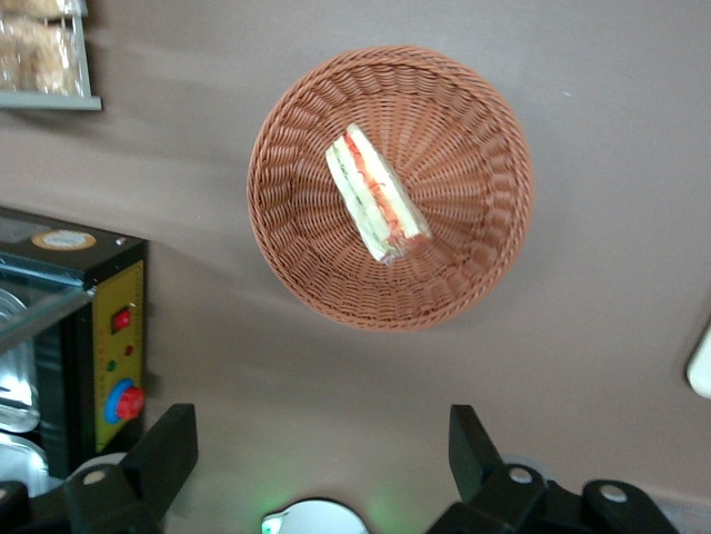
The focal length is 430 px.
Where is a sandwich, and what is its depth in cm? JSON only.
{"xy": [376, 201], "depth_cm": 39.9}
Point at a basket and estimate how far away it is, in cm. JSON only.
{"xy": [471, 166], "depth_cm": 46.2}
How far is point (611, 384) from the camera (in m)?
0.551
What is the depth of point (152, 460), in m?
0.116
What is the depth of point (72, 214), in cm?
54.6
